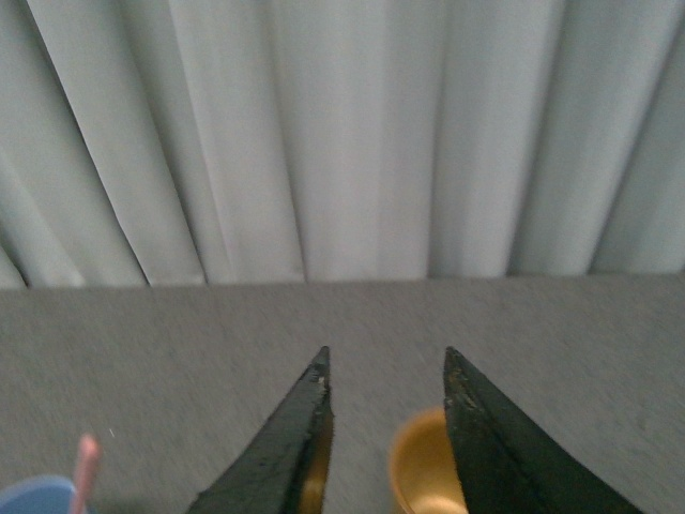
The gap from the gripper tips to the salmon-pink chopstick is around 16.9 cm.
